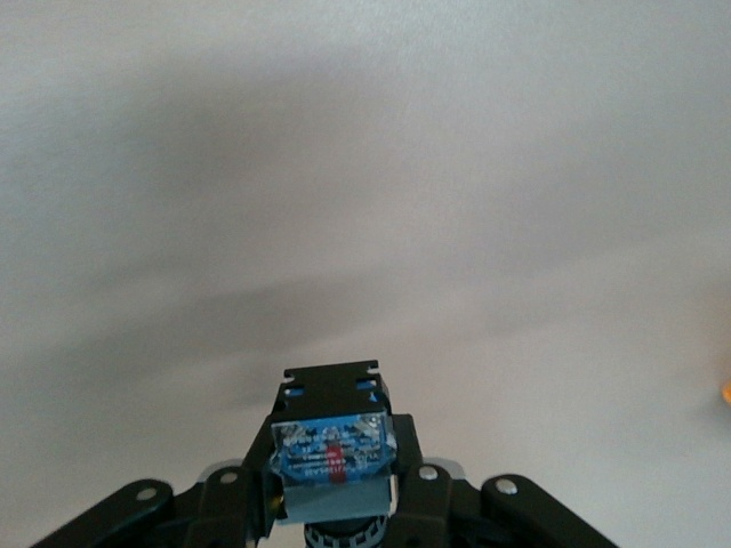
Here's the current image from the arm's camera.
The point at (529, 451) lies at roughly 33 centimetres from the camera.
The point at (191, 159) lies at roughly 21 centimetres from the camera.
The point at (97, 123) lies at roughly 20 centimetres from the camera.
